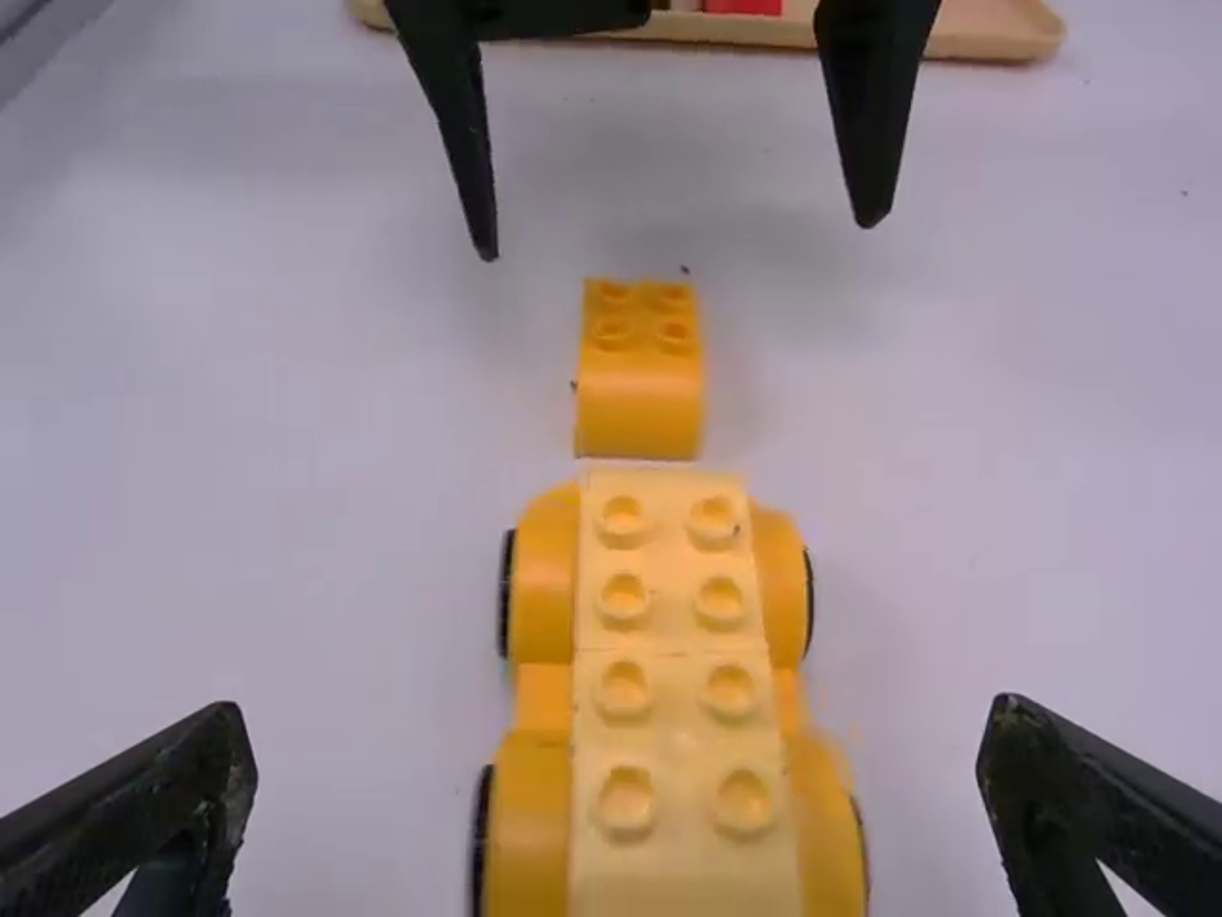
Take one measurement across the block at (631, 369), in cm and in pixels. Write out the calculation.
Actual size ≈ 3.1 cm
Endpoints: (579, 369), (703, 369)
Size in pixels = 703 − 579 = 124 px
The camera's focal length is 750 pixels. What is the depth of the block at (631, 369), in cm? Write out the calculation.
Distance = focal length × actual size ÷ size in pixels = 750 × 3.1 ÷ 124 = 18.8 cm
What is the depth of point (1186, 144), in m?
0.34
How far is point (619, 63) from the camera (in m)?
0.36
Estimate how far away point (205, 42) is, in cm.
34.3
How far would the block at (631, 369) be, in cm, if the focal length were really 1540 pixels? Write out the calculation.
Distance = focal length × actual size ÷ size in pixels = 1540 × 3.1 ÷ 124 = 38.5 cm
